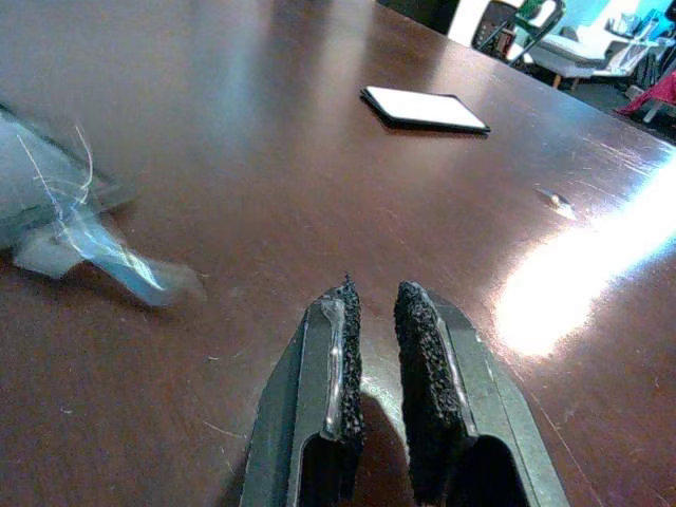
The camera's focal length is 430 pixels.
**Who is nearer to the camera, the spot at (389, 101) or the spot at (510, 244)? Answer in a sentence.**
Of the spot at (510, 244) and the spot at (389, 101), the one nearer the lens is the spot at (510, 244).

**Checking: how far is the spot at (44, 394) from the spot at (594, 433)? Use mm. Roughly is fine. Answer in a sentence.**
The actual distance between the spot at (44, 394) and the spot at (594, 433) is close to 156 millimetres.

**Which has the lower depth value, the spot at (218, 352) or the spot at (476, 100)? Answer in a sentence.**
For the spot at (218, 352) versus the spot at (476, 100), closer to the camera is the spot at (218, 352).

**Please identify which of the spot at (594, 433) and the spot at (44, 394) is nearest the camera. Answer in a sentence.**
Between the spot at (594, 433) and the spot at (44, 394), the one that comes first in depth is the spot at (44, 394).

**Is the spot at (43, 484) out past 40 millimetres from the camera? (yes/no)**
yes

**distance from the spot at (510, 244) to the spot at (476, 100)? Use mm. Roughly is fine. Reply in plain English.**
Straight-line distance, the spot at (510, 244) to the spot at (476, 100): 239 millimetres.

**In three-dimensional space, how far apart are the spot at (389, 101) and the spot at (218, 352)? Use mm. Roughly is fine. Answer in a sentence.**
The actual distance between the spot at (389, 101) and the spot at (218, 352) is close to 253 millimetres.

